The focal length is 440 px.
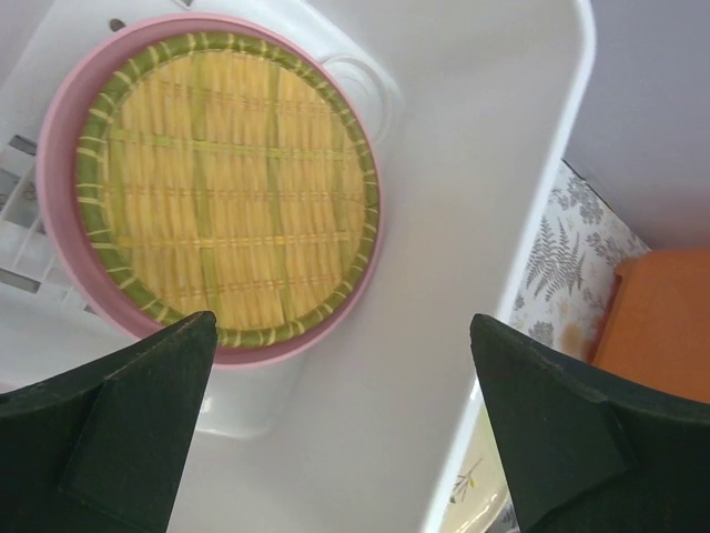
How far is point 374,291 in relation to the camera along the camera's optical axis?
11.67 inches

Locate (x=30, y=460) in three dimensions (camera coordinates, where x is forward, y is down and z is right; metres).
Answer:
(0.064, 0.028, -0.047)

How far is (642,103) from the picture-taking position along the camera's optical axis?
397 mm

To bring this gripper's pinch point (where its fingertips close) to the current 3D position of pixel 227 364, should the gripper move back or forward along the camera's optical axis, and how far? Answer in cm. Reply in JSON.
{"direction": "forward", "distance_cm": 8.4}

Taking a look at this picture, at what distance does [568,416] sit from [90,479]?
9.1 cm

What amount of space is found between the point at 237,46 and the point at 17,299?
0.182m

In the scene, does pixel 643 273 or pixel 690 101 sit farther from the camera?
pixel 643 273

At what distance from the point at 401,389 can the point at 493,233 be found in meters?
0.099

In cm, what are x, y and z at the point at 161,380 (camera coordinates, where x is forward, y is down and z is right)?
(10.8, 2.7, -4.6)

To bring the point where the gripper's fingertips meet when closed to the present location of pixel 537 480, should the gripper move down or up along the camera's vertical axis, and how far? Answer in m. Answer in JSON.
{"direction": "down", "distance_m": 0.030}

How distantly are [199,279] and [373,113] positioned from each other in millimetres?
194

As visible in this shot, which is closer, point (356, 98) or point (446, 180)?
point (446, 180)

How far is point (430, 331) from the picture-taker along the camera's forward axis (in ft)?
0.792

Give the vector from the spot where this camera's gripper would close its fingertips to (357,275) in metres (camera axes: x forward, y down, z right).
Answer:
(0.142, -0.014, 0.009)

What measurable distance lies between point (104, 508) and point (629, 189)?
60.6 centimetres

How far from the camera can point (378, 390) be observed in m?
0.256

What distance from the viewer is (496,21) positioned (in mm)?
261

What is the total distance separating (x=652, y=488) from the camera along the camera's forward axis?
62 mm

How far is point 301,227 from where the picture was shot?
0.276m

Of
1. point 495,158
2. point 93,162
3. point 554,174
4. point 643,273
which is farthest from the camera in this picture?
point 643,273

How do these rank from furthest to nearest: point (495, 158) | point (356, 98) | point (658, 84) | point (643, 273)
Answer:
point (643, 273) → point (658, 84) → point (356, 98) → point (495, 158)

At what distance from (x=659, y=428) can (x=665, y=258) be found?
0.570m

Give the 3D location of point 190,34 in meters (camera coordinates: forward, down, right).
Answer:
(0.219, -0.120, -0.079)

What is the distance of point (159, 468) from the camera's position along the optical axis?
0.351ft

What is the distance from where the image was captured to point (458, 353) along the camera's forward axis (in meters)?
0.220

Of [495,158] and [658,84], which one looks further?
[658,84]

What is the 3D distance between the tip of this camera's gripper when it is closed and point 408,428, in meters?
0.106
